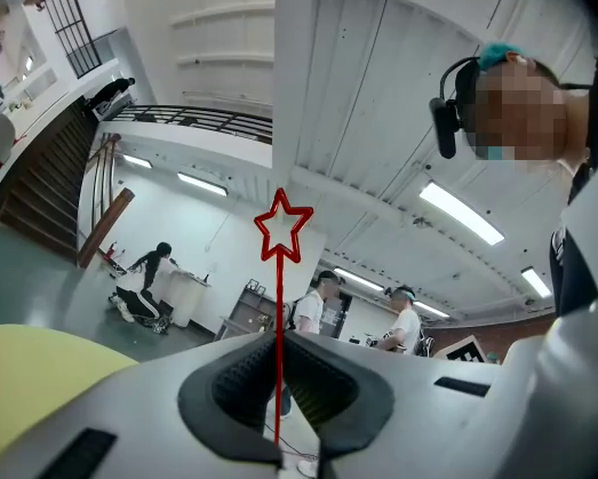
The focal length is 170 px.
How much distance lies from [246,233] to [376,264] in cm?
280.9

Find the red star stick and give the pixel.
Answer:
[280, 300]

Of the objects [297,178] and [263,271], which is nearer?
[297,178]

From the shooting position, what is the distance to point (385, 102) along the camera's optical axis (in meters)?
1.224

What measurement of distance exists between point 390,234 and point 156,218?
4540mm

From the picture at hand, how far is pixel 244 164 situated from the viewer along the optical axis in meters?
2.192

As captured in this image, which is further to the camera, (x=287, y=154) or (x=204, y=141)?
(x=204, y=141)

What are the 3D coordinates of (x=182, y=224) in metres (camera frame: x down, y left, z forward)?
(-0.320, 2.325, 2.977)

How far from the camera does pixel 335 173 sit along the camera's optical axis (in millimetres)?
2129

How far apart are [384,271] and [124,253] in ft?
18.766

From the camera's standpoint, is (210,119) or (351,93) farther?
(210,119)

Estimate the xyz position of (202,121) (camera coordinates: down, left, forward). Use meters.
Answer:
(-2.497, 1.920, 2.851)

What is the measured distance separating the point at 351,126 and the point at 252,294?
2611 mm

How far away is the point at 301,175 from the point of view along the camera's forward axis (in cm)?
217.2

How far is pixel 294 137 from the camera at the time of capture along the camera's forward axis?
5.691 ft

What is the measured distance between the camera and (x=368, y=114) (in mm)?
1381

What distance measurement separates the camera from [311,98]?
1.424 m

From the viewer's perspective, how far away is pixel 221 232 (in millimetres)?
3029
